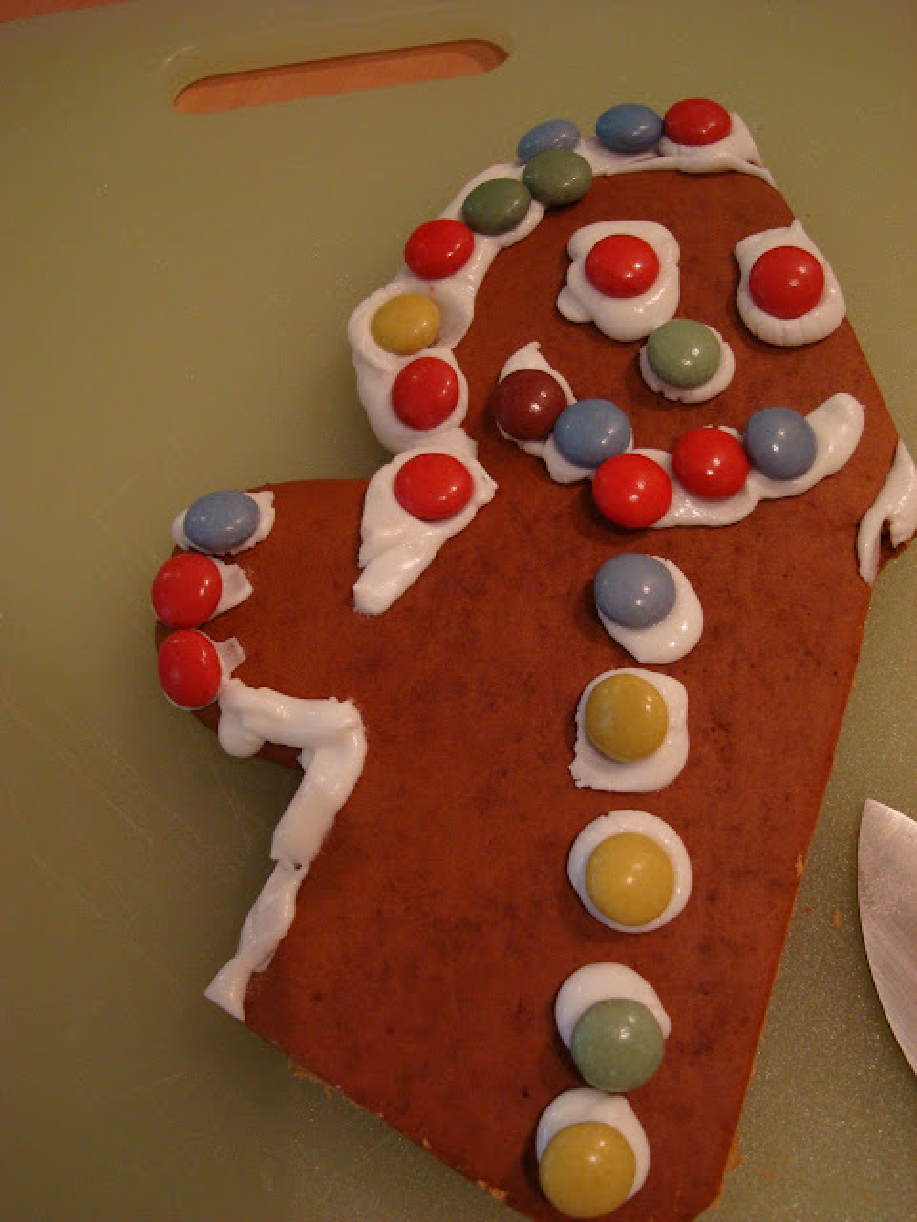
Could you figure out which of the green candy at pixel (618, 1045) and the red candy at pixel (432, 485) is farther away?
red candy
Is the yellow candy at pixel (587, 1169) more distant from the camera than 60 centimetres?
No
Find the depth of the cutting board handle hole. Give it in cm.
41.3
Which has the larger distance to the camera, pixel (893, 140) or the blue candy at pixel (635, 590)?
pixel (893, 140)
